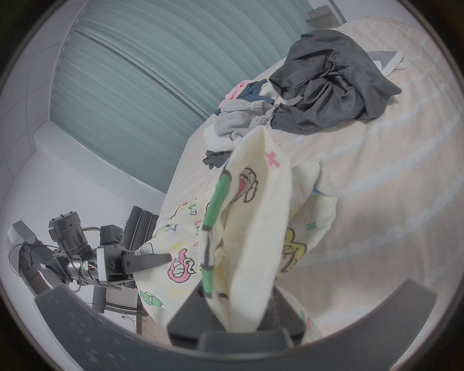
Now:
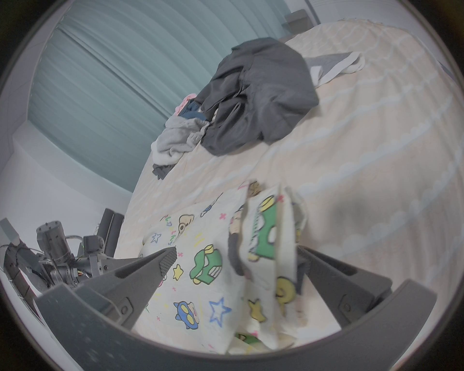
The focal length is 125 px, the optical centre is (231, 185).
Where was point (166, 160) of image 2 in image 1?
[226, 145]
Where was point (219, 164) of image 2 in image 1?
[314, 141]
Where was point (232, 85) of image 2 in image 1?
[320, 66]
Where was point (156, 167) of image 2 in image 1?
[210, 154]
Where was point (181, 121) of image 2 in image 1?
[244, 104]
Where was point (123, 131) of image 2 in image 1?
[155, 129]
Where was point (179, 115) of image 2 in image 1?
[239, 98]
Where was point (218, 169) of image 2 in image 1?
[315, 146]
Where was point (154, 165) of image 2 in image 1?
[208, 152]
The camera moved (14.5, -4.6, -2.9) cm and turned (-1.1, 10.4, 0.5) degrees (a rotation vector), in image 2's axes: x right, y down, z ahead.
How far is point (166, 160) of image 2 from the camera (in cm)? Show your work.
Match in image 1: (226, 145)
Lens distortion: too large to triangulate
Depth ≈ 40.5 cm
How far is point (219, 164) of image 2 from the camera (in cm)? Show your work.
Match in image 1: (314, 141)
Lens distortion: too large to triangulate
Depth ≈ 26.0 cm
